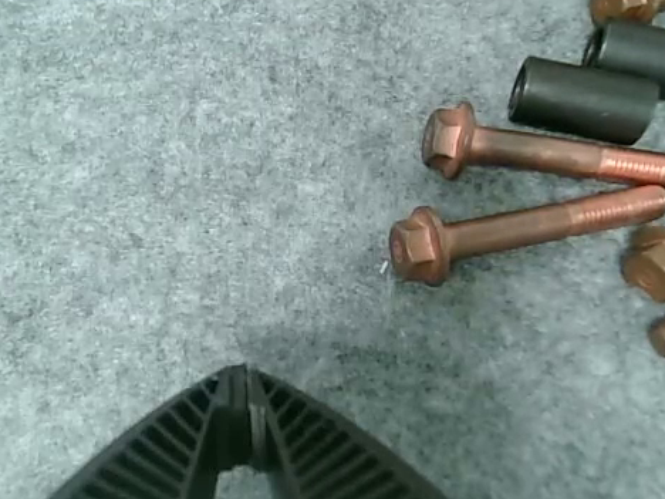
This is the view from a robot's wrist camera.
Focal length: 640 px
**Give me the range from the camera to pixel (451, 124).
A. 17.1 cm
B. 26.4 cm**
A

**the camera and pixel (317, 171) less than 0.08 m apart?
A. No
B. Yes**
A

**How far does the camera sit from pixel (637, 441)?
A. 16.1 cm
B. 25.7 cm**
A

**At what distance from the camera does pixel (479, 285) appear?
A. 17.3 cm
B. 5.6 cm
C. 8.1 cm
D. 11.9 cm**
A

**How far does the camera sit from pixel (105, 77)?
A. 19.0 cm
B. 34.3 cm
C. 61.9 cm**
A

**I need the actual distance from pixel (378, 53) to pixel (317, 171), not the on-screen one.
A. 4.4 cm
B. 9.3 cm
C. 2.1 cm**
A

